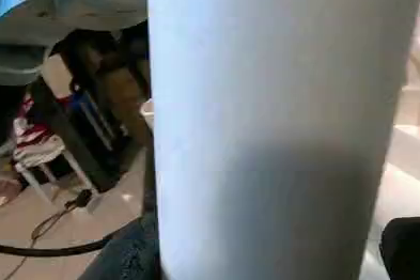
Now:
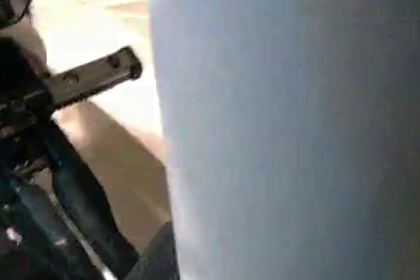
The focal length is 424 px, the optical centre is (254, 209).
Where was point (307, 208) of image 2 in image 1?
out of view
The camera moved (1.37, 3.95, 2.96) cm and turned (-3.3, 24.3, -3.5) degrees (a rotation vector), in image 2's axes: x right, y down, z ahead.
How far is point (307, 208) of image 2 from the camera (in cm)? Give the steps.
In image 1: out of view, so can't triangulate
Depth by eye ≈ 4.8 cm
